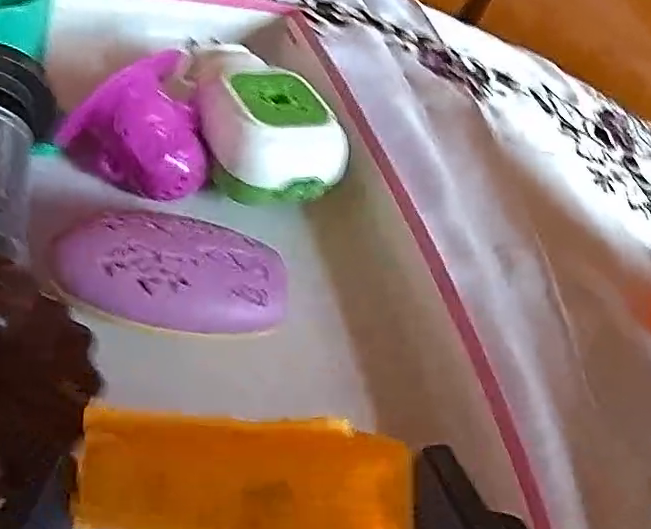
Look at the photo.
So how far away from us is the white-and-green case near (x=272, y=138) in this picture?
A) 8.3 inches
B) 14.1 inches
C) 2.9 inches
D) 4.9 inches
A) 8.3 inches
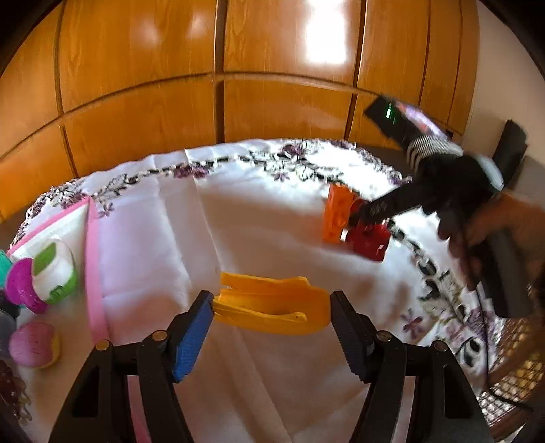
So how far away from us is the red block near (x=369, y=242) in this picture?
A) 7.8 inches
B) 4.3 inches
A) 7.8 inches
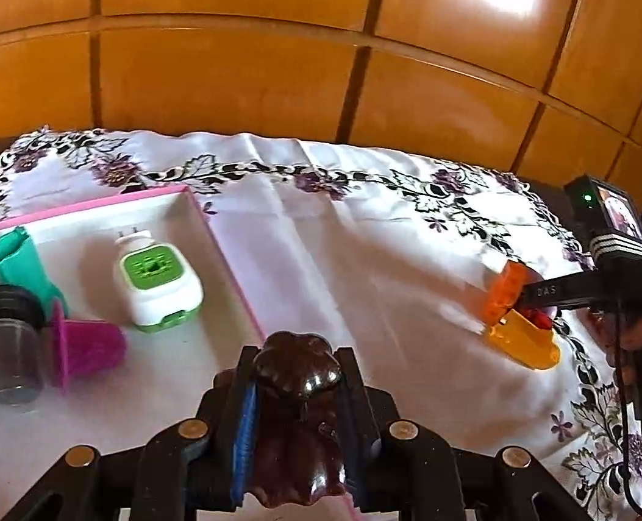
So how far away from us is the dark jar near (x=6, y=346) in this picture?
A) 3.6 inches
B) 10.0 inches
C) 6.0 inches
C) 6.0 inches
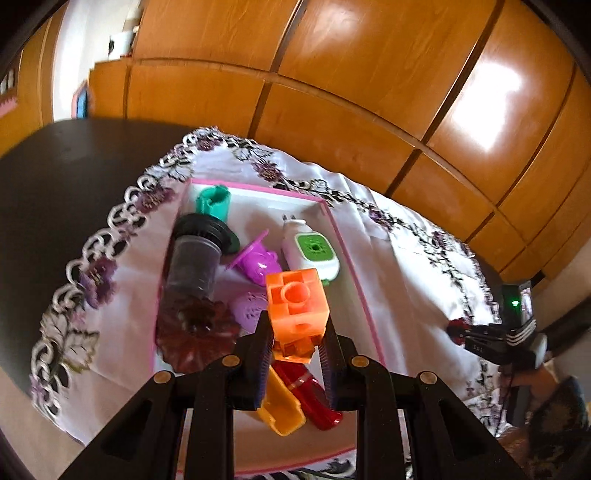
So how far away from us is the teal cup near (x=214, y=201) in this picture?
A) 8.4 inches
B) 4.7 inches
C) 14.9 inches
A) 8.4 inches
